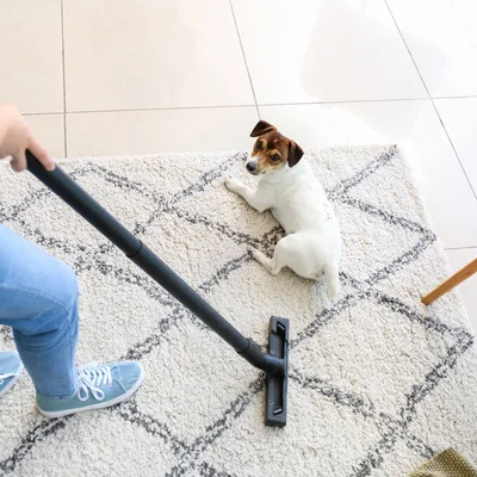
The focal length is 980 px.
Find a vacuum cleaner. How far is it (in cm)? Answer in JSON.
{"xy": [140, 251], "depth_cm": 185.8}
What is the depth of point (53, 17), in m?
3.138
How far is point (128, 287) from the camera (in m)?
2.481
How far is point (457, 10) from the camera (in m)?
3.483
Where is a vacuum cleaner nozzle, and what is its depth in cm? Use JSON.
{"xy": [278, 377], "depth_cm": 234.6}
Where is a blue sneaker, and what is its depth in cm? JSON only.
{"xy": [95, 389], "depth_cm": 223.0}
